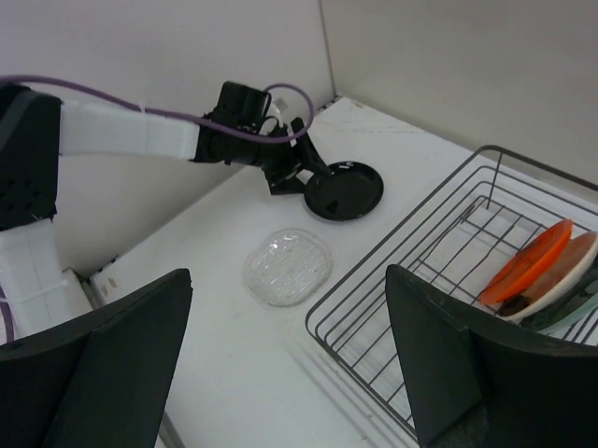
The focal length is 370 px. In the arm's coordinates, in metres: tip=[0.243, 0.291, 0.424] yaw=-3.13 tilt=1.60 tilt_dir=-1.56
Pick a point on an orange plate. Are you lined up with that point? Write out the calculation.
Orange plate: at (533, 261)
Spot straight below the gripper: below the image
Gap right in the image ≈ 0.226 m
Gap up in the image ≈ 0.166 m
Image right, in the arm's axes = (cos(yaw), sin(yaw)) = (cos(-3.13), sin(-3.13)) = (-1.000, -0.012)
Image up, in the arm's axes = (-sin(yaw), cos(yaw)) = (0.012, -1.000)
Move = gap right · image right + gap up · image up = 0.226 · (-1.000, -0.012) + 0.166 · (0.012, -1.000) = (-0.224, -0.169) m
New position = tip + move = (0.243, 0.291) + (-0.224, -0.169) = (0.019, 0.122) m
Length of the move = √((-0.224)² + (-0.169)²) = 0.281 m
Lined up (within 0.02 m)? 0.281 ≥ 0.02, so no
